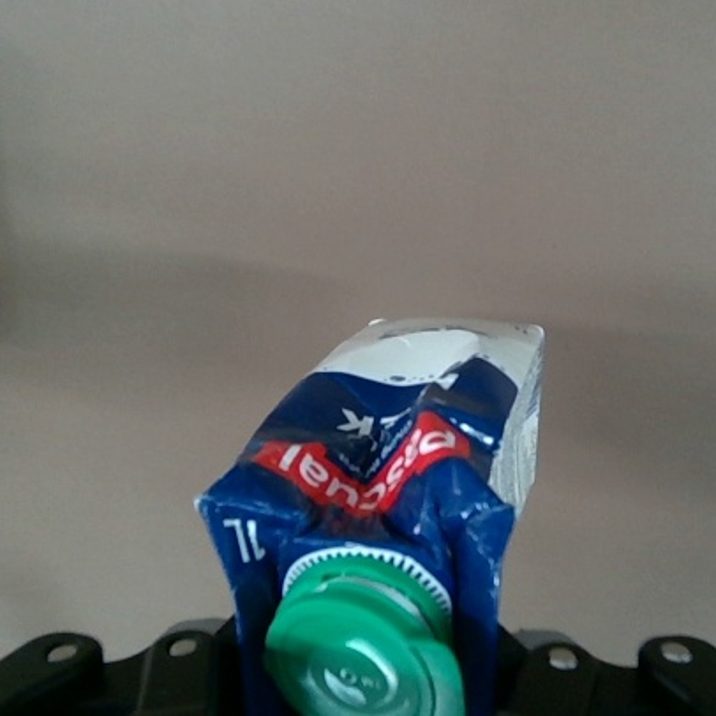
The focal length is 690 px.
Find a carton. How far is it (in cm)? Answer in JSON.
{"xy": [380, 452], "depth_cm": 14.9}
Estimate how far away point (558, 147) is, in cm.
44.3
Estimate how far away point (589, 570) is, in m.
0.553
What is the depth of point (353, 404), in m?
0.174
